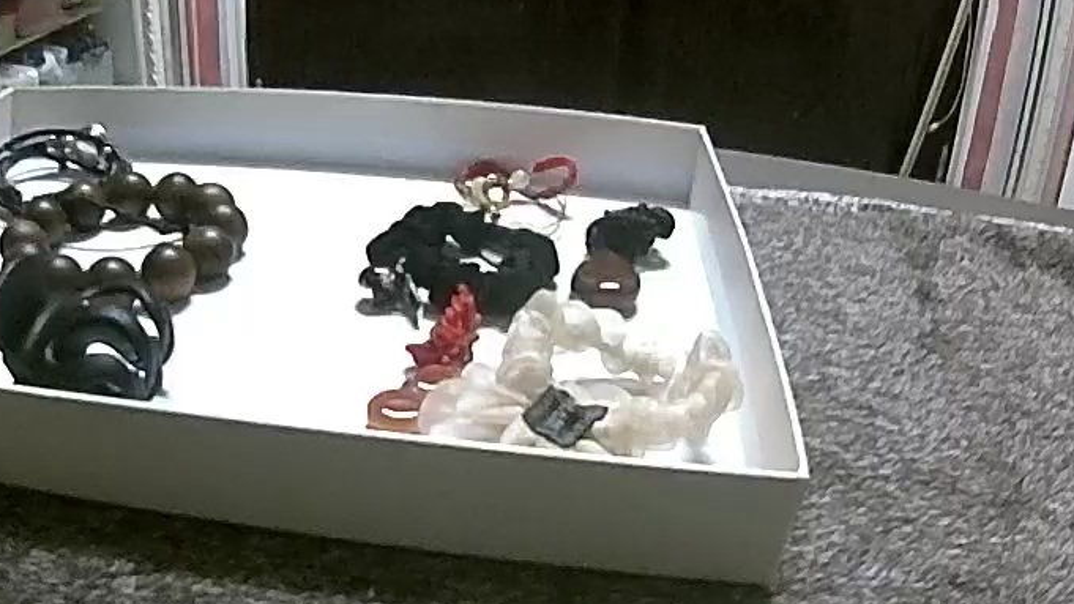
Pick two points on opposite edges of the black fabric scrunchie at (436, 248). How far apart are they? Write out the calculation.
Real size ≈ 6.7 cm
Opposite edges: (367, 254), (558, 271)
Apparent size = √((558 - 367)² + (271 - 254)²) = 192 px
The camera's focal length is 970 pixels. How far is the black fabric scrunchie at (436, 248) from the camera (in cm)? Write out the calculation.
Distance from the camera = focal length × real size / apparent size = 970 × 6.7 / 192 = 33.8 cm
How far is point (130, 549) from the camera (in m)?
0.228
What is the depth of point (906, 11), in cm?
159.9
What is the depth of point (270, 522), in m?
0.231
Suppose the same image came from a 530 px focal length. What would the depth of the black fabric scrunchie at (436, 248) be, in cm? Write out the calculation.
Distance from the camera = focal length × real size / apparent size = 530 × 6.7 / 192 = 18.5 cm
